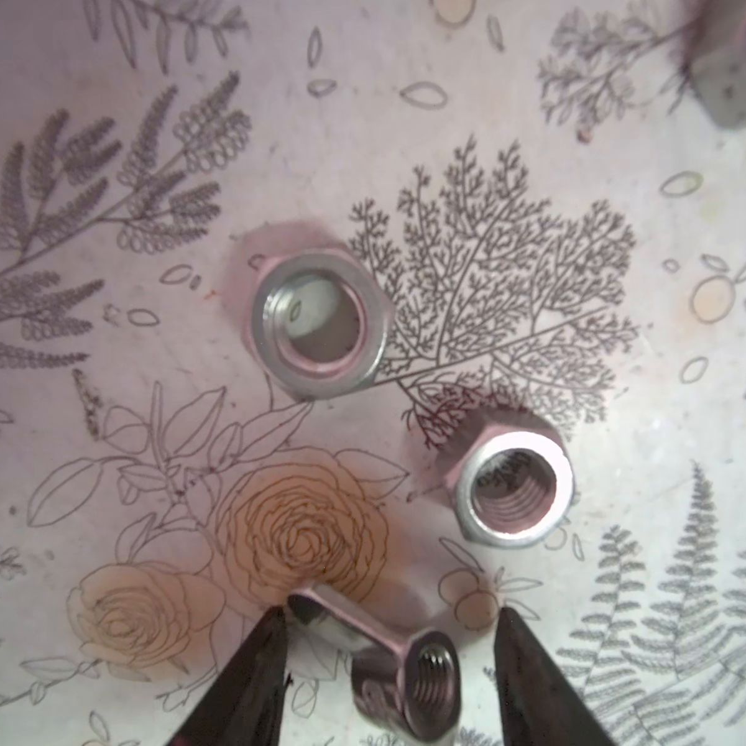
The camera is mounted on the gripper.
Is the threaded bore at pixel (431, 687) within a radius of 0.03 meters around the gripper fingertips?
(1) Yes
(2) No
Answer: 1
